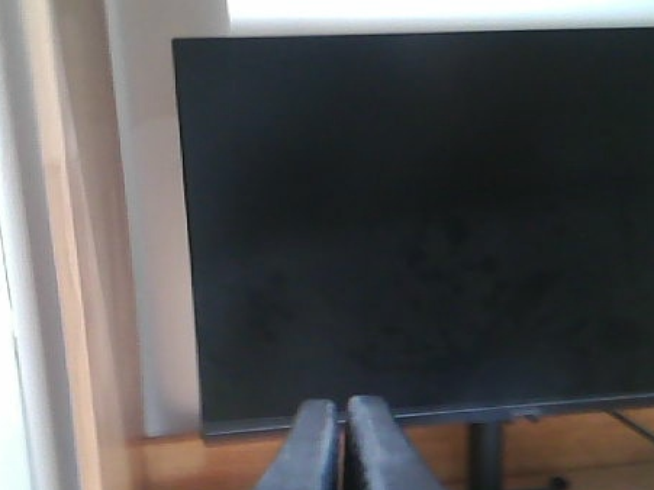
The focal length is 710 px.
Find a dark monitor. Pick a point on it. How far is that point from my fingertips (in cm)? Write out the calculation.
Where the fingertips would meet: at (339, 448), depth ≈ 12.0 cm
Dark monitor: at (548, 221), depth ≈ 57.4 cm
Ahead = object depth − fingertip depth = 57.4 − 12.0 = 45.4 cm
Right of the fingertips ≈ 16.8 cm
Down from the fingertips ≈ -6.9 cm
Straight-line distance = √(ahead² + right² + down²) = √(45.4² + 16.8² + (-6.9)²) = 48.9 cm
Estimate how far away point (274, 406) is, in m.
0.57
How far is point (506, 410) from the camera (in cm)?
59.7
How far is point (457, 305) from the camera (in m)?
0.58
